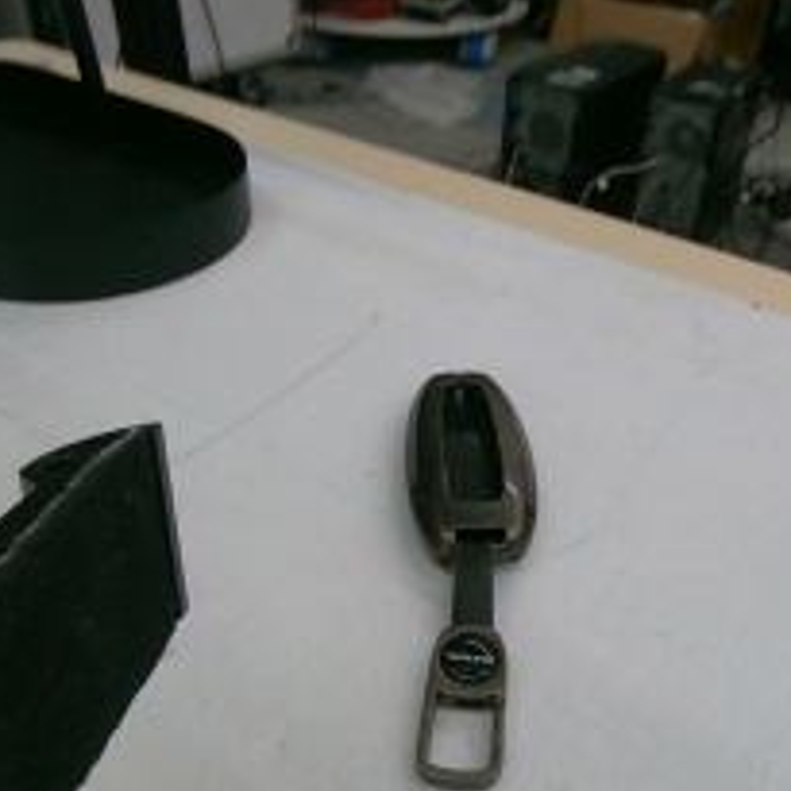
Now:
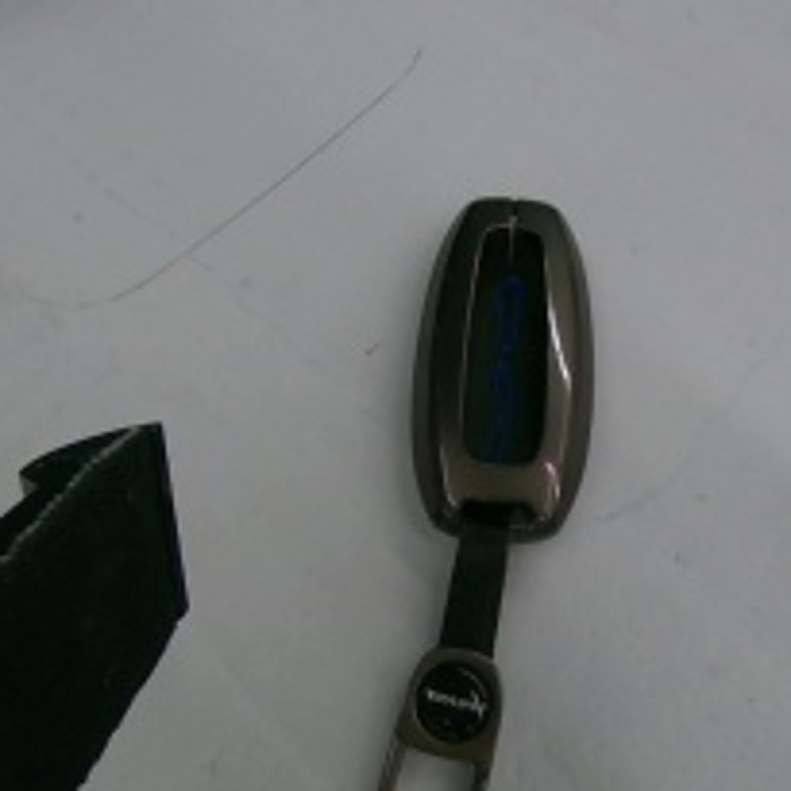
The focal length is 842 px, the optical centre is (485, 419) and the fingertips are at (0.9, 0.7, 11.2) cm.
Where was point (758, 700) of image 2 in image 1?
[698, 649]
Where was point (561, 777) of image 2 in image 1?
[561, 716]
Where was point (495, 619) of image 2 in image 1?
[491, 603]
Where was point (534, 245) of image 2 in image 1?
[477, 392]
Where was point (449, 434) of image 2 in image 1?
[438, 491]
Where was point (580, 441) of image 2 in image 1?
[531, 495]
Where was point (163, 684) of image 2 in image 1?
[233, 693]
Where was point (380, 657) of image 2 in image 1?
[404, 653]
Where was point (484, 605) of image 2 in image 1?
[481, 592]
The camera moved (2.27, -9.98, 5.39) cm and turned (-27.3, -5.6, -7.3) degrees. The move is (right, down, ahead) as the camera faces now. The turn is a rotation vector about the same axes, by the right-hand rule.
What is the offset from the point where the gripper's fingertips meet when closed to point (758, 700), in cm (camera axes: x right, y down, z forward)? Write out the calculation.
Same point in image 1: (698, 649)
Lens distortion: small
Without the rotation = (698, 649) rotated by (27.3, 5.6, 7.3) degrees = (778, 272)
Shift in y = 272 - 700 = -428 px
Pixels from centre = 272 - 419 = -147 px
Depth = (focal length × move down - pixels from centre × move ahead) / shift = (842 × (-9.98) - (-147) × 5.39) / (-428) = (-8403.16 - (-792.33)) / (-428) = -7610.83 / (-428) = 17.8 cm
Right of the camera = (x - centre x) × depth / focal length = (758 - 485) × 17.8 / 842 = 5.8 cm
Down from the camera = (y - centre y) × depth / focal length = (700 - 419) × 17.8 / 842 = 5.9 cm
From the fingertips = (right, down, depth) - fingertips = (5.8, 5.9, 17.8) - (0.9, 0.7, 11.2) = (4.9, 5.2, 6.6) cm
Would the fingertips close on that exact spot? no
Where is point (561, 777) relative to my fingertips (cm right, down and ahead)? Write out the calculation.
Same point in image 1: (561, 716)
Lens distortion: small
Without the rotation = (561, 716) rotated by (27.3, 5.6, 7.3) degrees = (628, 317)
Shift in y = 317 - 777 = -460 px
Pixels from centre = 317 - 419 = -102 px
Depth = (focal length × move down - pixels from centre × move ahead) / shift = (842 × (-9.98) - (-102) × 5.39) / (-460) = (-8403.16 - (-549.78)) / (-460) = -7853.38 / (-460) = 17.1 cm
Right of the camera = (x - centre x) × depth / focal length = (561 - 485) × 17.1 / 842 = 1.5 cm
Down from the camera = (y - centre y) × depth / focal length = (777 - 419) × 17.1 / 842 = 7.3 cm
From the fingertips = (right, down, depth) - fingertips = (1.5, 7.3, 17.1) - (0.9, 0.7, 11.2) = (0.6, 6.6, 5.9) cm
Would the fingertips close on that exact spot? no
